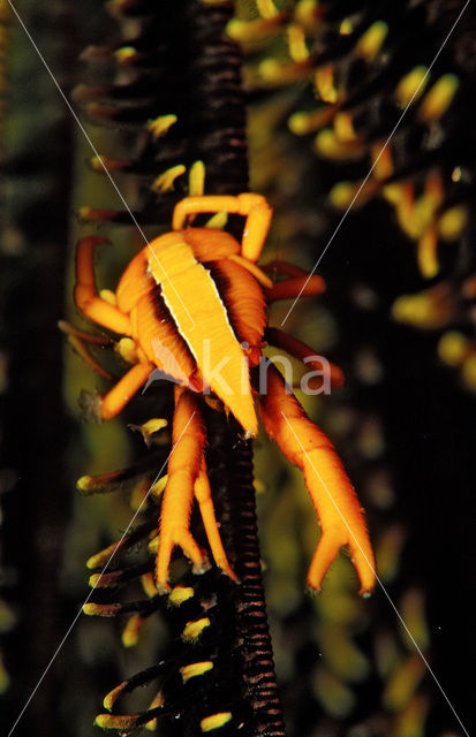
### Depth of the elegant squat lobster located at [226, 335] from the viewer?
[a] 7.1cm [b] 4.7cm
a

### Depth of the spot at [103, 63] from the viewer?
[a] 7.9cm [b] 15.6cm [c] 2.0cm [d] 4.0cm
a

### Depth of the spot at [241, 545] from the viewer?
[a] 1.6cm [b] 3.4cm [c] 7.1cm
c

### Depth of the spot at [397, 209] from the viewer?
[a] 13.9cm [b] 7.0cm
b

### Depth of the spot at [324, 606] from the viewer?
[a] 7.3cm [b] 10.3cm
a

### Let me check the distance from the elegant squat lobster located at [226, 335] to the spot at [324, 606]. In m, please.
0.017m

